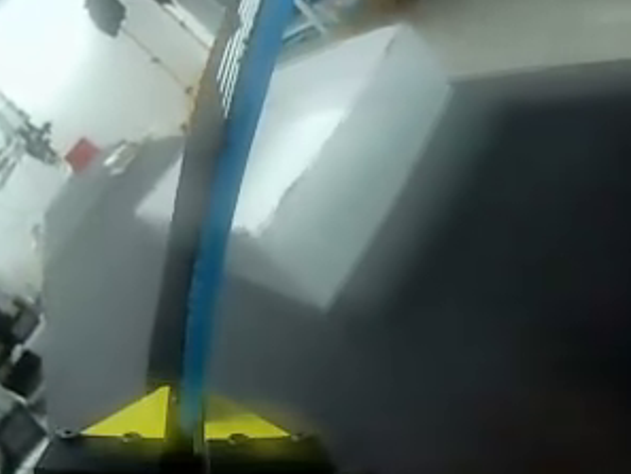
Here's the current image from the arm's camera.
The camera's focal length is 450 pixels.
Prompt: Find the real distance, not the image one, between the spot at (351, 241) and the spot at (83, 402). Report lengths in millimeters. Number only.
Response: 460

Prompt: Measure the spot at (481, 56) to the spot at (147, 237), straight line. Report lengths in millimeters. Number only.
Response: 1946

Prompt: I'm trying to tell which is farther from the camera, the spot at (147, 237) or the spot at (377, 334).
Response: spot at (147, 237)

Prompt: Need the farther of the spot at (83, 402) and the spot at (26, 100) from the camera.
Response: spot at (26, 100)

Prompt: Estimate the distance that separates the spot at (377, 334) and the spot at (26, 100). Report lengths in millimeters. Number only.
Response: 4679

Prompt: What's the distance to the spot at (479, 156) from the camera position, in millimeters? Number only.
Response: 381

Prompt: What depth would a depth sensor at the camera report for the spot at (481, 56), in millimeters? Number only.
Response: 2071

